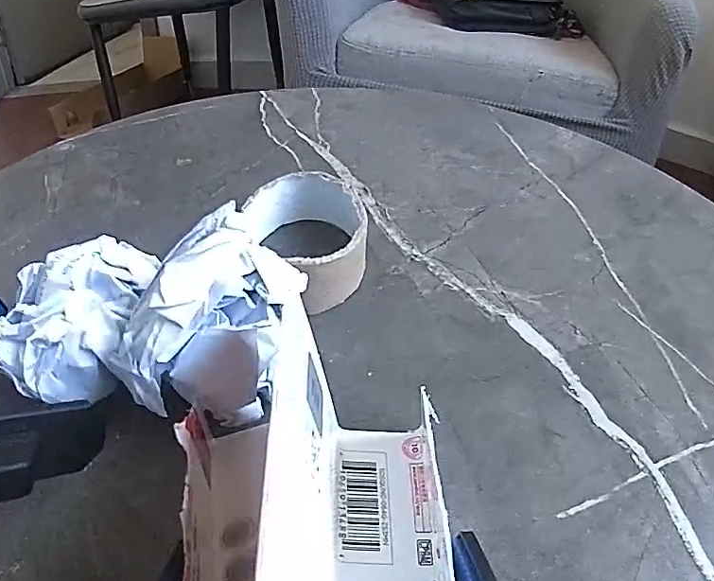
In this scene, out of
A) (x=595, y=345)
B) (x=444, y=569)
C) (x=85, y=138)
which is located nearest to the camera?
(x=444, y=569)

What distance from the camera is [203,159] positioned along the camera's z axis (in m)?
0.261

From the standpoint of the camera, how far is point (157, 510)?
0.416ft

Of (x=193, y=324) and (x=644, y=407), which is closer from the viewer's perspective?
(x=193, y=324)

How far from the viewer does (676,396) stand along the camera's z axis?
0.156 meters

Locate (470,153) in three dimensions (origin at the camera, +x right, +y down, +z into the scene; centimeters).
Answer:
(5.3, -6.5, 26.5)

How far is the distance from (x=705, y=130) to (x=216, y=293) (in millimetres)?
1642

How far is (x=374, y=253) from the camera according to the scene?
0.668 ft

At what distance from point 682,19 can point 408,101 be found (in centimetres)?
69.5

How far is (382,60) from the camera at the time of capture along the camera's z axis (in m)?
0.916

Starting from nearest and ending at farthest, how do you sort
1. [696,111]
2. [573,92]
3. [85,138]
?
[85,138] < [573,92] < [696,111]

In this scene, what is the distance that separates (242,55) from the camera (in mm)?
1617

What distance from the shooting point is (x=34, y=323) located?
13.3 centimetres

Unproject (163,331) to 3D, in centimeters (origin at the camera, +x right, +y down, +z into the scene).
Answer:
(-3.9, 0.8, 11.3)

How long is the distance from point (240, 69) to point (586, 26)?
1.021 metres

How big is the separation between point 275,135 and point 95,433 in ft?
0.628

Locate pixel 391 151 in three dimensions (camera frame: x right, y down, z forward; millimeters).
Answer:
(16, -64, 263)

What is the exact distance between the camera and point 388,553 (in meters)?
0.107

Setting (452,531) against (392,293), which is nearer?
(452,531)

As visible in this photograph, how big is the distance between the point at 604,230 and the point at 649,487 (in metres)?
0.119

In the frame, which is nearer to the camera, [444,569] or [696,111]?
[444,569]

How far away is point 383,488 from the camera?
12.1 centimetres

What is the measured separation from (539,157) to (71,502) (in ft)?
0.799
